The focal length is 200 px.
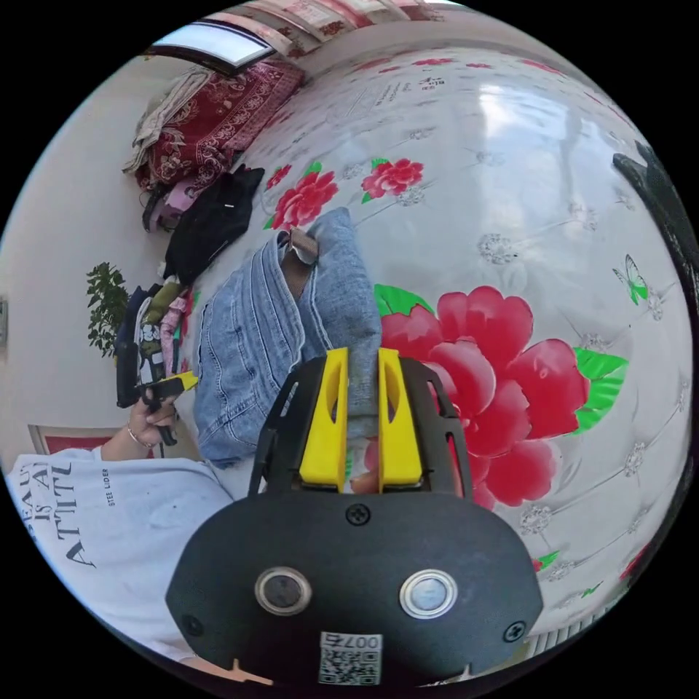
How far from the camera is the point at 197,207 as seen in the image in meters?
0.435

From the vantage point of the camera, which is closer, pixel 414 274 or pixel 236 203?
pixel 414 274

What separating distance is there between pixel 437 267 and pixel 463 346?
0.266 ft

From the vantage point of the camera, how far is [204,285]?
515mm

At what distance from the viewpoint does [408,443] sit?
0.069m

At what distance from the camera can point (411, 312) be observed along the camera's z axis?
0.188m

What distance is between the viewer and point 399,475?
60 millimetres

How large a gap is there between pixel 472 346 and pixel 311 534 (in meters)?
0.171

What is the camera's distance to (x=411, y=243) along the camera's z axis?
0.195m

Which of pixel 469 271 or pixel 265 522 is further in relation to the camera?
pixel 469 271

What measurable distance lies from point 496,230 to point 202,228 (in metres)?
0.697

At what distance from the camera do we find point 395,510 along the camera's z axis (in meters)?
0.045

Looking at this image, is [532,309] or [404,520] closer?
[404,520]

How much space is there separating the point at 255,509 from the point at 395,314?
18.8cm

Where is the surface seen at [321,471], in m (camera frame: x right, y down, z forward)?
(-0.010, 0.038, 0.061)

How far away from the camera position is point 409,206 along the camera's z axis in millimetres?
199

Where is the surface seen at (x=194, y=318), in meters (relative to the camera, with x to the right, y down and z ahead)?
(-0.500, -0.123, 0.532)

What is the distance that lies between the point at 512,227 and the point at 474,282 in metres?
0.078

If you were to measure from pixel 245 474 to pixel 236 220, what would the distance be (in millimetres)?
587

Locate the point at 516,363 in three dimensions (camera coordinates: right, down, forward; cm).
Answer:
(13.5, 0.5, 13.5)

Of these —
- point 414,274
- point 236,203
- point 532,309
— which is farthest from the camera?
point 236,203

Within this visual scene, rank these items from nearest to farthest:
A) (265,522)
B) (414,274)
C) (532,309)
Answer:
(265,522) < (532,309) < (414,274)

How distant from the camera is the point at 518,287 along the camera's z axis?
13.7cm
